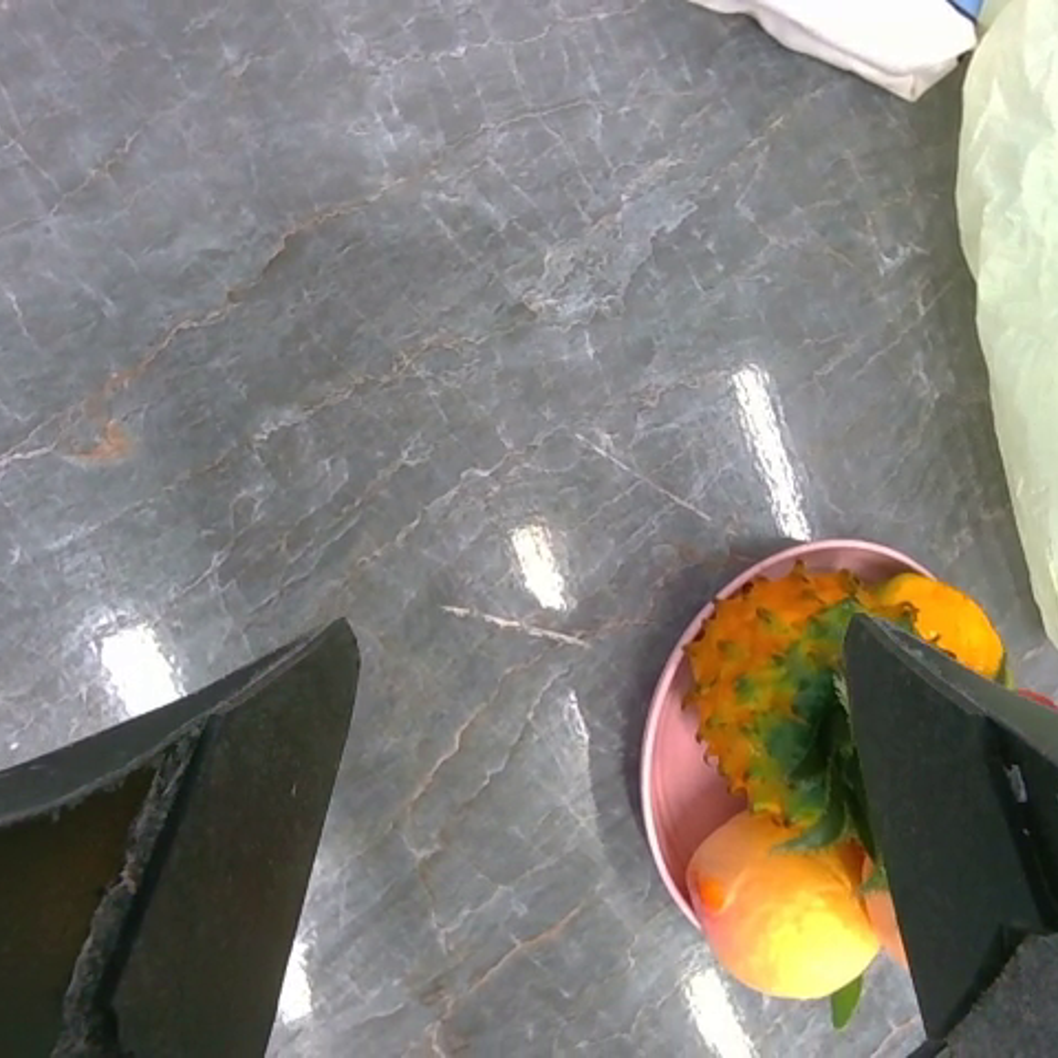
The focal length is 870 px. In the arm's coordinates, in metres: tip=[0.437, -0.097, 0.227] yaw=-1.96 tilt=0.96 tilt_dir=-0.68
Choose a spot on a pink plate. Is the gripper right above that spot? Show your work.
Pink plate: at (686, 794)
Spot straight below the gripper: (406, 589)
Gap right in the image ~ 0.126 m
Gap up in the image ~ -0.096 m
Image right, in the arm's axes = (cos(yaw), sin(yaw)) = (cos(-1.96), sin(-1.96)) = (-0.379, -0.925)
Image up, in the arm's axes = (-sin(yaw), cos(yaw)) = (0.925, -0.379)
Move = gap right * image right + gap up * image up = 0.126 * (-0.379, -0.925) + (-0.096) * (0.925, -0.379) = (-0.137, -0.080) m
New position = tip + move = (0.437, -0.097) + (-0.137, -0.080) = (0.300, -0.177) m
Length of the move = sqrt((-0.137)**2 + (-0.080)**2) = 0.159 m
Lined up (within 0.02 m)? 0.159 >= 0.02, so no
